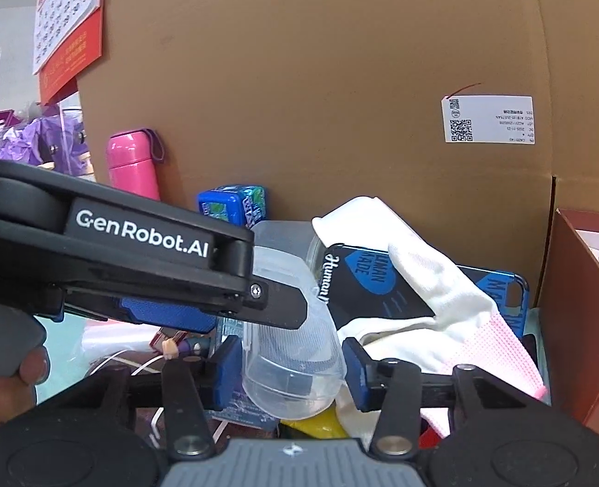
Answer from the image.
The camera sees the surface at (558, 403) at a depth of 15.5 centimetres.
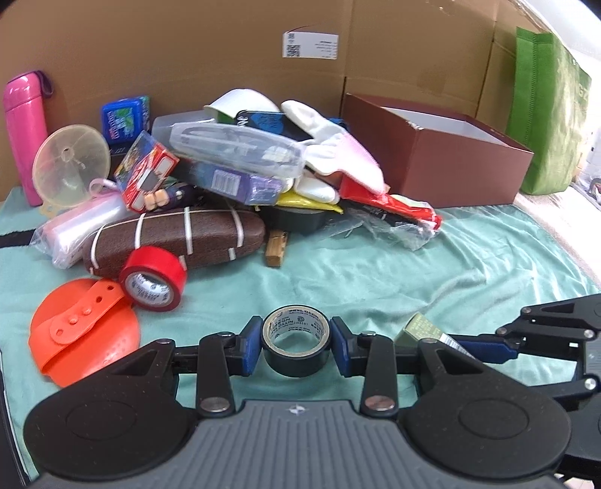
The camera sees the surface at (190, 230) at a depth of 18.9 centimetres.
